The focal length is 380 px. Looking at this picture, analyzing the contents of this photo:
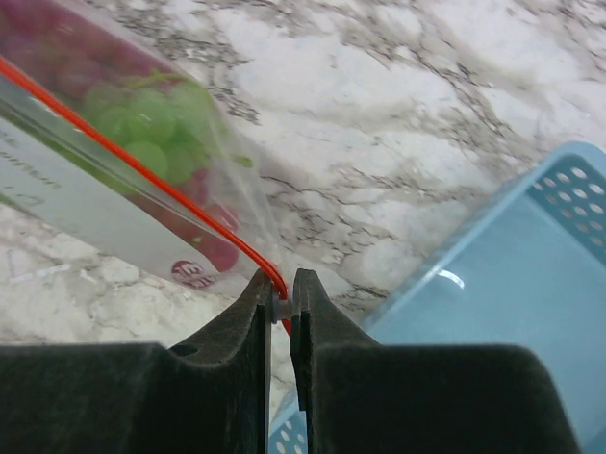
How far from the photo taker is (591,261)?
29.9 centimetres

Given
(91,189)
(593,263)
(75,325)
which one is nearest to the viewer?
(91,189)

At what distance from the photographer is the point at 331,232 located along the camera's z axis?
0.322 m

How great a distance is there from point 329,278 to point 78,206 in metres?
0.221

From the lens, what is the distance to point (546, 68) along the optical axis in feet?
1.008

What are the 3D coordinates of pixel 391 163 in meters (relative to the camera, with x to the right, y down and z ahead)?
(0.075, -0.053, 0.318)

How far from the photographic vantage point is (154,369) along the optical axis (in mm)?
33

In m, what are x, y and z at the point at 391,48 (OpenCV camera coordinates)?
(0.075, -0.151, 0.320)

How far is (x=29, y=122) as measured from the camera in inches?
4.35

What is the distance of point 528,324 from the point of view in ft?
0.991

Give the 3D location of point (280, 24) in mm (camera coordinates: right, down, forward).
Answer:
(-20, -177, 330)

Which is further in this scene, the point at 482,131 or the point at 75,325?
the point at 75,325

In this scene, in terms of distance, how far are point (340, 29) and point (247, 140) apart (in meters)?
0.125

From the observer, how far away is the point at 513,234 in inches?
12.00

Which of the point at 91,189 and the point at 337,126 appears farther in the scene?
the point at 337,126

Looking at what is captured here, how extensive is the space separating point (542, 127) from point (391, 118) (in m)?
0.123

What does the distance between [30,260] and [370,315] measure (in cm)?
31.6

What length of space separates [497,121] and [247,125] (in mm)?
210

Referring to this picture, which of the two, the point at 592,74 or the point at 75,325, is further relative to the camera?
the point at 75,325

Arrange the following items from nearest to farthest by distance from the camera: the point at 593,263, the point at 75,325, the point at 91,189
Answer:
the point at 91,189 < the point at 593,263 < the point at 75,325

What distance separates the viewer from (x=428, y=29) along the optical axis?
31.7cm

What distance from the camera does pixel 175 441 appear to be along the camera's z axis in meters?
0.035

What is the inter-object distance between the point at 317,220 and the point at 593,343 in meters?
0.242
